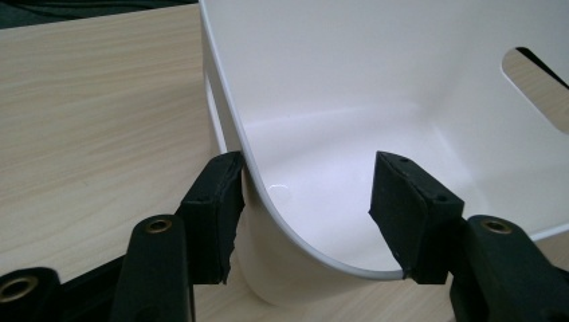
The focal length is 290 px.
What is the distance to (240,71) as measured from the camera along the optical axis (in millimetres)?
239

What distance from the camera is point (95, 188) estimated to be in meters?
0.220

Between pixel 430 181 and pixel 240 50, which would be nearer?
pixel 430 181

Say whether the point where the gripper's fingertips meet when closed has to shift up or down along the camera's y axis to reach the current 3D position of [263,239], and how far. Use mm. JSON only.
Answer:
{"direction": "down", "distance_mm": 19}

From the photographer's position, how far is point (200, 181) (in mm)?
82

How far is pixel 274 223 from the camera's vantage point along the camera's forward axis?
0.083m

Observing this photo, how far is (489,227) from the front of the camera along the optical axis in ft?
0.220

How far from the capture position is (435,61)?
0.286 m

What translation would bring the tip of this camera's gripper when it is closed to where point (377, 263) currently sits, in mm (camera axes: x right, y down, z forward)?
(63, 73, 113)

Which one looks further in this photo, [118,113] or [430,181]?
[118,113]

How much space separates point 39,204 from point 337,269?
229 mm

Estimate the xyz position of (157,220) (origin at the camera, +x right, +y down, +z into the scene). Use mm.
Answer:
(-30, 14, 69)

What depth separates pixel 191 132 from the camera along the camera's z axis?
10.40 inches

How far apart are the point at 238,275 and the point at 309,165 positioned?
0.110 meters

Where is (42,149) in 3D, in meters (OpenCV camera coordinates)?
(-0.191, -0.009, 0.228)

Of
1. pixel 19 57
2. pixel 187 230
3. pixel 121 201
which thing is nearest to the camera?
pixel 187 230

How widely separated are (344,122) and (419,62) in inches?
3.74

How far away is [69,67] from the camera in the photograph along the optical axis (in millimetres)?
275

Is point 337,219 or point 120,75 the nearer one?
point 337,219

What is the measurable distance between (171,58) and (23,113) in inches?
5.40

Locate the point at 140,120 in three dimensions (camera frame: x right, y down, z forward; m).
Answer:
(-0.129, -0.037, 0.260)

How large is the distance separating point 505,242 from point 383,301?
0.602 feet

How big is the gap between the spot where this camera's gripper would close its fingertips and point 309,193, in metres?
0.137

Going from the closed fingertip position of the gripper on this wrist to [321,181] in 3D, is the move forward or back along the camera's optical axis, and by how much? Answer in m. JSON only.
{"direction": "forward", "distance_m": 0.143}

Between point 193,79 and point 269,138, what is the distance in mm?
107

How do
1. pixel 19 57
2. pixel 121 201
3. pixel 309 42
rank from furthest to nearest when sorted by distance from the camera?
pixel 19 57
pixel 309 42
pixel 121 201

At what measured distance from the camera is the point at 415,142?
303 millimetres
